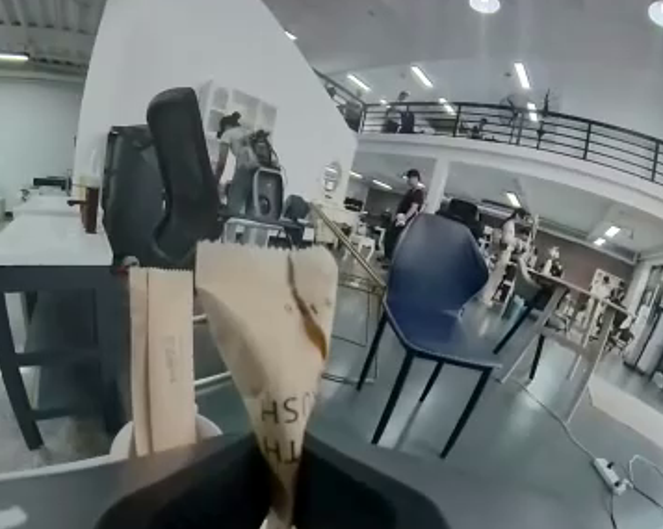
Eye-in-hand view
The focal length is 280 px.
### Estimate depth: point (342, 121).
14.8 feet, roughly.

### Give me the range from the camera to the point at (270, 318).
Its depth is about 0.3 feet.

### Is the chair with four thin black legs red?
No, it's dark blue.

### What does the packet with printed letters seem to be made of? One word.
Paper

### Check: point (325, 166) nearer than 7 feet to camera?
no

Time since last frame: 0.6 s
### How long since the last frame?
0.6 s

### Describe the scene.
A large indoor workspace with white walls and a railed upper level is seen from a low wide-angle view. Brown paper packets stand in the foreground, with a dark gripper at the bottom edge. Behind them are a blue chair, tables, a black office chair and several people.

